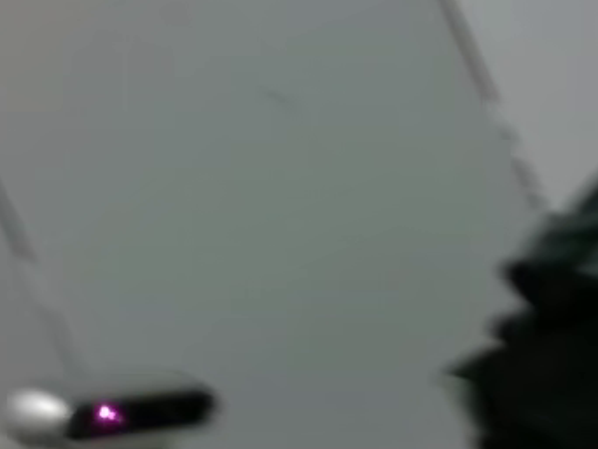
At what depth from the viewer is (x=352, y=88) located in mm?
873

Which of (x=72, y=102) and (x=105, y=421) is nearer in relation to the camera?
(x=105, y=421)

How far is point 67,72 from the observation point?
0.808m

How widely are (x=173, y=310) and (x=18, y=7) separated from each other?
0.256m

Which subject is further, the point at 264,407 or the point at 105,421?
the point at 264,407

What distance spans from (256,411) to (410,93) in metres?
0.294

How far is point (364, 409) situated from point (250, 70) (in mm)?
285

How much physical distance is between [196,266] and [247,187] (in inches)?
2.97

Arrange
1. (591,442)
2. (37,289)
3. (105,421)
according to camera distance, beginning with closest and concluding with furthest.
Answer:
(591,442)
(105,421)
(37,289)

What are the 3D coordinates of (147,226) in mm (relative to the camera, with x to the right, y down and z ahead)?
(-115, 1, 805)

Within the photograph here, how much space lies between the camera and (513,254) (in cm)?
88.9

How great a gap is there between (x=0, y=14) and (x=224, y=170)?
0.202 m

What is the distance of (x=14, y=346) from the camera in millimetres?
761

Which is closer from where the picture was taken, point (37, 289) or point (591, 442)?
point (591, 442)

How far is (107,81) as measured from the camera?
816 millimetres

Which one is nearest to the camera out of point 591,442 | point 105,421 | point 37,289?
point 591,442

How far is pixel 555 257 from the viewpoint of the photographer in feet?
1.704

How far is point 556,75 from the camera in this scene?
84.1 centimetres

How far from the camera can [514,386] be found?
46.8 centimetres

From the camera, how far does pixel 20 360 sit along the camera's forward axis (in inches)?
29.94

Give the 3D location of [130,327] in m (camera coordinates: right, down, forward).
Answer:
(-0.126, 0.077, 0.787)

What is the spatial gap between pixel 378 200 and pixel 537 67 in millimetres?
165

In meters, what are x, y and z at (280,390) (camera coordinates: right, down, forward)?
(-0.014, 0.128, 0.812)
